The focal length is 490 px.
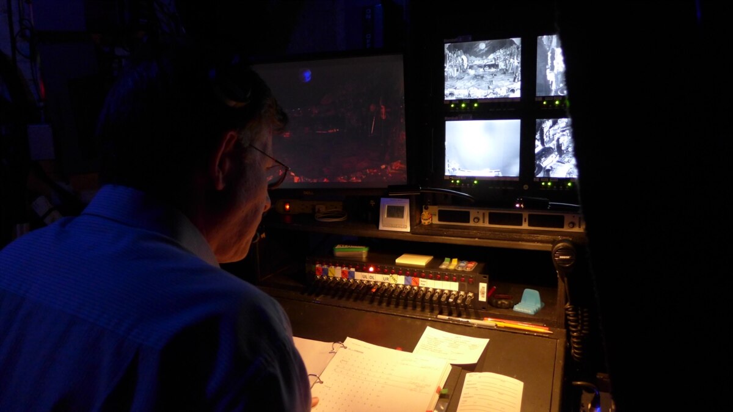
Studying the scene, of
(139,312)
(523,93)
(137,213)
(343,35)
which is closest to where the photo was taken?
(139,312)

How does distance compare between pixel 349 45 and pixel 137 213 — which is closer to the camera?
pixel 137 213

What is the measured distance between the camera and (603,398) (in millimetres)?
1332

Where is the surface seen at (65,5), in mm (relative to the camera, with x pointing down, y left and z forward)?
(-721, 1082, 1764)

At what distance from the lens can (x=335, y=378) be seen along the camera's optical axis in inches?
46.2

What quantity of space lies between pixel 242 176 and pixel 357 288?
780 millimetres

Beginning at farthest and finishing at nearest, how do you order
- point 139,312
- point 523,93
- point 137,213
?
1. point 523,93
2. point 137,213
3. point 139,312

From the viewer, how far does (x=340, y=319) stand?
146cm

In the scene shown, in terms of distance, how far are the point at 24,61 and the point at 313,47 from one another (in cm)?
109

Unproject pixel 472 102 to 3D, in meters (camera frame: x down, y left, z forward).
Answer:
(-0.30, -0.31, 1.44)

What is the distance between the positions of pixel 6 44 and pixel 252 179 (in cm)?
153

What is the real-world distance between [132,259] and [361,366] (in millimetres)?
727

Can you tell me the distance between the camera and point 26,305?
65 cm

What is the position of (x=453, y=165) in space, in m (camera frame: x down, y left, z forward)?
(-0.12, -0.26, 1.50)

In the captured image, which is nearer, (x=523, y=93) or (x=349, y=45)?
(x=523, y=93)

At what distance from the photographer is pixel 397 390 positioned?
1092mm

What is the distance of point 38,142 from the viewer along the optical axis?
181 centimetres

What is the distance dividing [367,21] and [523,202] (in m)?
0.81

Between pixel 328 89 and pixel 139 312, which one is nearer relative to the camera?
pixel 139 312

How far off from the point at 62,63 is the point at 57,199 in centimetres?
51

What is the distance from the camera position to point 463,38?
1.42m

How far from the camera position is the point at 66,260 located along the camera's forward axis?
0.65m

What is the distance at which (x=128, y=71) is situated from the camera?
799mm
